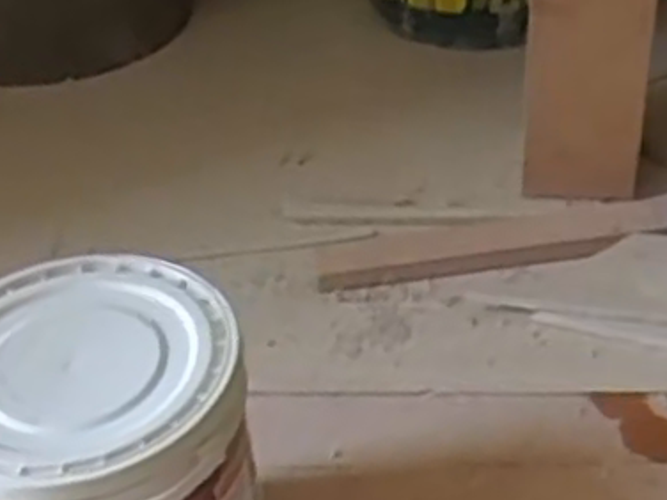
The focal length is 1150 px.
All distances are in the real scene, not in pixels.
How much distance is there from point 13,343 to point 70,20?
0.96m

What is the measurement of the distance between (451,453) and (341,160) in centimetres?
40.3

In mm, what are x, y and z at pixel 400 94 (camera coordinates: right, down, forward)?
(71, -165, 1242)

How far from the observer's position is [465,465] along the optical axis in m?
0.78

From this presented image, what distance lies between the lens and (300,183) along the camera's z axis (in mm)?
1089

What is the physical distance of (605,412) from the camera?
0.82 m

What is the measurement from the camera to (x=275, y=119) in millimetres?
1233

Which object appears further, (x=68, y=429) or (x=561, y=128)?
(x=561, y=128)

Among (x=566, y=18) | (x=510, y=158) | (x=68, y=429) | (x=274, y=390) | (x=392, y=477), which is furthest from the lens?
(x=510, y=158)

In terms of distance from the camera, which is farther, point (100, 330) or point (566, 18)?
point (566, 18)

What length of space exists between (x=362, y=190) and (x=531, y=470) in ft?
1.24

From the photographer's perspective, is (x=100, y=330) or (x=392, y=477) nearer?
(x=100, y=330)

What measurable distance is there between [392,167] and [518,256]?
0.597 feet

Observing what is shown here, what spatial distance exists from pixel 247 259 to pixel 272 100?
0.30 metres

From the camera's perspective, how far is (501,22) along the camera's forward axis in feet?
4.22

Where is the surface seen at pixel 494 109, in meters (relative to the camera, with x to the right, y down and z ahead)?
(0.168, -0.146, 1.212)

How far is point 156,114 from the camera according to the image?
1.27m

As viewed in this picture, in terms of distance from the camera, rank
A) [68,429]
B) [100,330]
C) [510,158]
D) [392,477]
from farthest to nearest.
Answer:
[510,158] > [392,477] > [100,330] > [68,429]

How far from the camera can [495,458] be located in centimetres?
78.6

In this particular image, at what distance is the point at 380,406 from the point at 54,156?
1.889 ft

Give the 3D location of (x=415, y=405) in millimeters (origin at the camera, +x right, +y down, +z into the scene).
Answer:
(61, 114, 839)

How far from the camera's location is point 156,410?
0.56 metres

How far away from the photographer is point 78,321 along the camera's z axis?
0.62 meters
